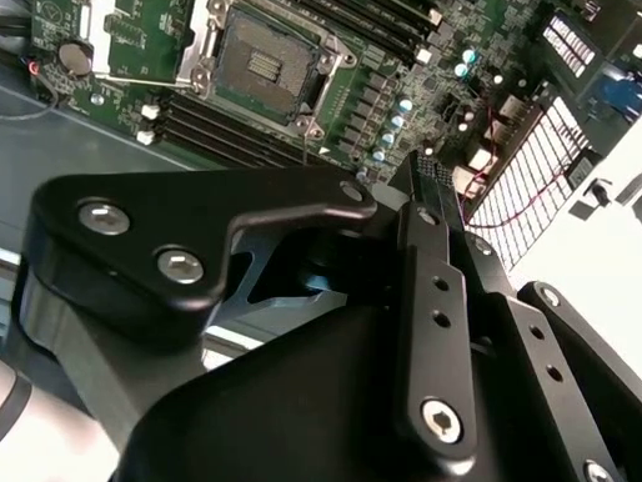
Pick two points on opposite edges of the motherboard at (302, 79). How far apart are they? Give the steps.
Physical size ~ 31.7 cm
Edge pixels: (48, 79), (522, 79)
Size in pixels = 522 - 48 = 474 px
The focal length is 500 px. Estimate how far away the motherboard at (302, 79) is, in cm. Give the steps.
Distance from the camera = focal length * physical size / size in pixels = 500 * 31.7 / 474 = 33.4 cm
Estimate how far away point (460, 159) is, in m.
0.339
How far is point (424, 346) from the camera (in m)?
0.079
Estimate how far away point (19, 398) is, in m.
0.398
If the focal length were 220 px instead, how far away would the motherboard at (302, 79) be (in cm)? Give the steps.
Distance from the camera = focal length * physical size / size in pixels = 220 * 31.7 / 474 = 14.7 cm
